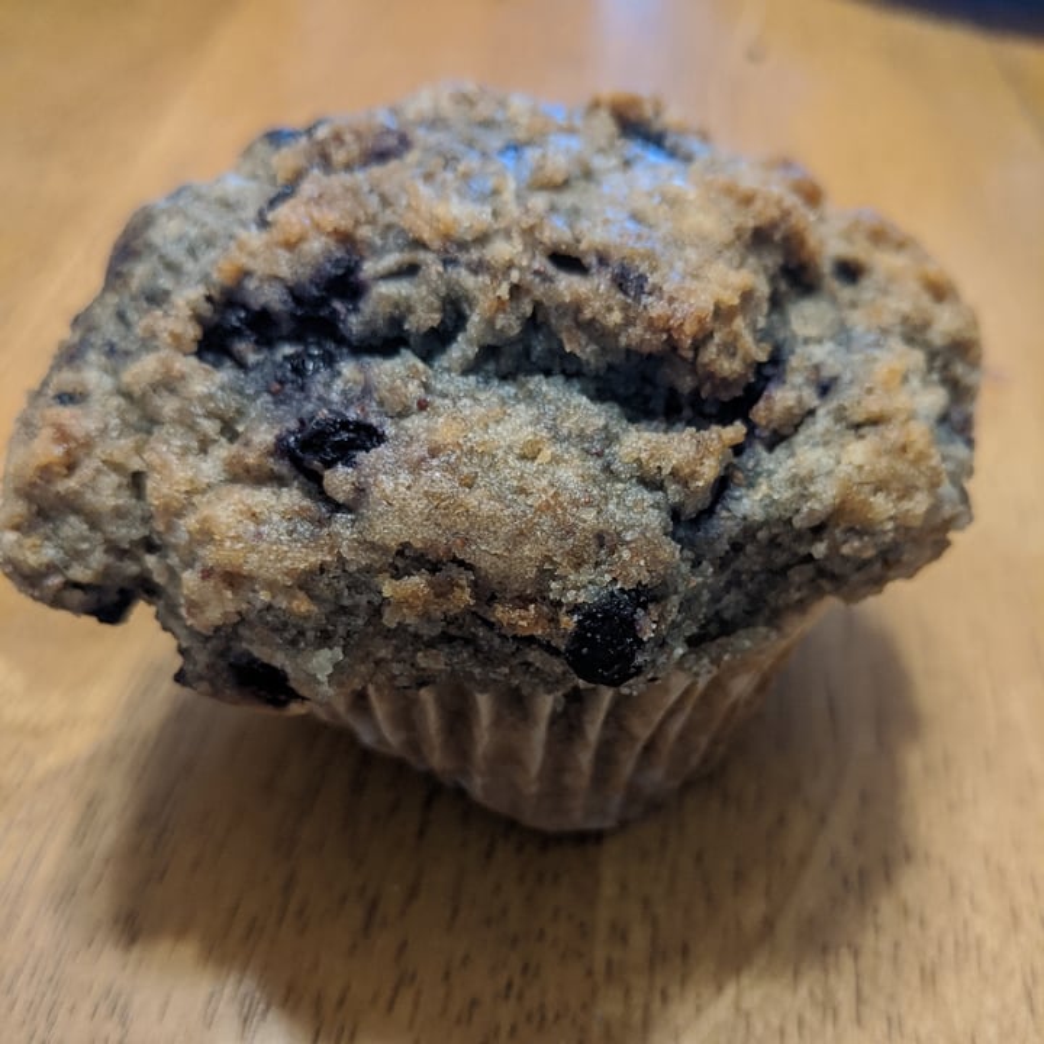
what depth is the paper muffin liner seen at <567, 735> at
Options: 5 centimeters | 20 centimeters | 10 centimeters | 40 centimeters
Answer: 20 centimeters
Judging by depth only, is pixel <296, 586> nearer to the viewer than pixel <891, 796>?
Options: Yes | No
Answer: Yes
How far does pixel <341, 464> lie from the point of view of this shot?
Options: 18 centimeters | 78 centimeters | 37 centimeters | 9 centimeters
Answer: 18 centimeters
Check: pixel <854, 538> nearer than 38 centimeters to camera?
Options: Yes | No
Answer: Yes
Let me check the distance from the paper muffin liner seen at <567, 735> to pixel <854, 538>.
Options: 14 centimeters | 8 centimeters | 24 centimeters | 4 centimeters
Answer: 4 centimeters
